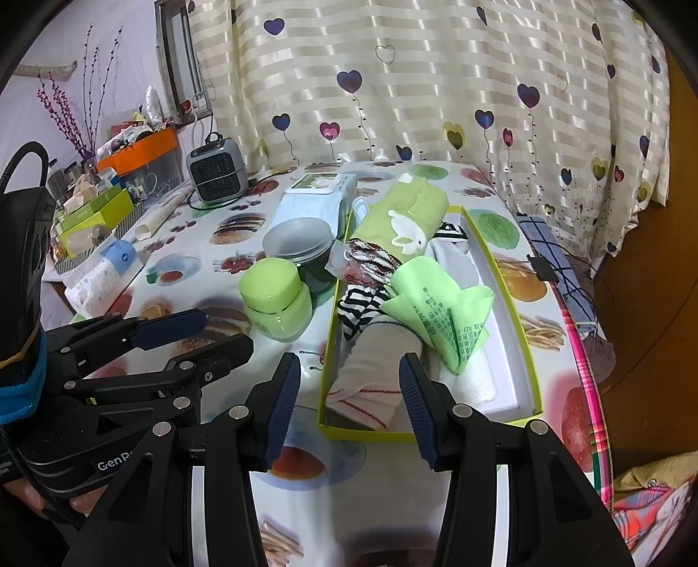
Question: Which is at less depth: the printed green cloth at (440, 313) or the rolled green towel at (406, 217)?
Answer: the printed green cloth

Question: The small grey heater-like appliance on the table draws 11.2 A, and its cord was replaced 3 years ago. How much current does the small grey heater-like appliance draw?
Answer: 11.2 A

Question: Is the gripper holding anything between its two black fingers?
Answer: No, the two fingers are apart with nothing held between them.

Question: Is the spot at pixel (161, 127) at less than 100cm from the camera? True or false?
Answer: true

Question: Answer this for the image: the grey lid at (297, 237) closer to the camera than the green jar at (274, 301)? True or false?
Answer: false

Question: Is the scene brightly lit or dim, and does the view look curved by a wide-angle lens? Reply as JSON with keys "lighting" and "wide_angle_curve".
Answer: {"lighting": "bright", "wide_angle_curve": true}

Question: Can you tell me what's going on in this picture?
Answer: An open black gripper is held over a table with a food-patterned cover, facing a green-rimmed box of folded cloths, with a heart-patterned curtain behind.

